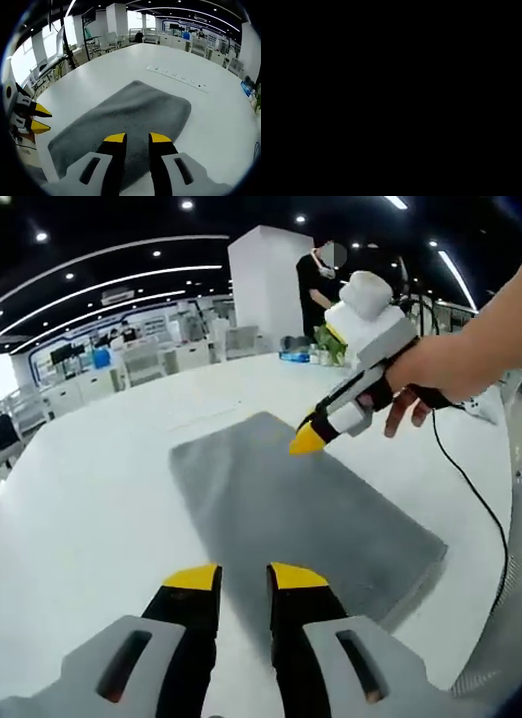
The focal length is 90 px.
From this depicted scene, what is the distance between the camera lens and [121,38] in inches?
118.94

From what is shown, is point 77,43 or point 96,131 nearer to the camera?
point 96,131

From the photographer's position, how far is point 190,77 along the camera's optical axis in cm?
31.5

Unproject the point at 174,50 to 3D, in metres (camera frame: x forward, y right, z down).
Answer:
(0.655, 0.357, -0.409)

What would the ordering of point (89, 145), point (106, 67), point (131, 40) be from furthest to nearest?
point (131, 40), point (106, 67), point (89, 145)

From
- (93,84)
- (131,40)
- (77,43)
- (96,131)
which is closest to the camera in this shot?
(96,131)

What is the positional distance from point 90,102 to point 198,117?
31.4 cm

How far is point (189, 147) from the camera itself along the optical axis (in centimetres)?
12.7

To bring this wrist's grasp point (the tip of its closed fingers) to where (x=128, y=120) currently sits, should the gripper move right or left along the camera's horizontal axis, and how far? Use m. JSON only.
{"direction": "left", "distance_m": 0.027}

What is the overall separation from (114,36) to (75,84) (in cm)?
310.0

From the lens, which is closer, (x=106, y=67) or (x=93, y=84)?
(x=93, y=84)

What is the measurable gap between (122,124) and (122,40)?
335.8 cm

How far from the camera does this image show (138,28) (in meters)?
2.161

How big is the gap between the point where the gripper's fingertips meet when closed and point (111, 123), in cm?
8.8

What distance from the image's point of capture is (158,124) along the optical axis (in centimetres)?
17.3

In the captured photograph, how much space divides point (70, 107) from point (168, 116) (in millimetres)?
294

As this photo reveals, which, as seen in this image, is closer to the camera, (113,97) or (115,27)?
(113,97)

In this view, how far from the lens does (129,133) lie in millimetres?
164

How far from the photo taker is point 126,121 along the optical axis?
0.615 ft

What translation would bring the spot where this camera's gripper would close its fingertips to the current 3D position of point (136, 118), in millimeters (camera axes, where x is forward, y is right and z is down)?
(62, -8, -3)

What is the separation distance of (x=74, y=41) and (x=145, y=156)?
4729mm

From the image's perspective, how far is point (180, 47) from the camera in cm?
189.3

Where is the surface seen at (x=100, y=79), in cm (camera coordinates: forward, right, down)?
(33.1, -14.0, -6.5)

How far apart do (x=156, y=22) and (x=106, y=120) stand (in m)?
7.614

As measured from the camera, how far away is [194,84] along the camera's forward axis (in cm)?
28.0

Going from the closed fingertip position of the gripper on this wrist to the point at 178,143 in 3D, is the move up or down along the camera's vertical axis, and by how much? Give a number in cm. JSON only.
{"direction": "down", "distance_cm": 4.3}

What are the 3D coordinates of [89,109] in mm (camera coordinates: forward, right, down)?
(219, -129, 40)
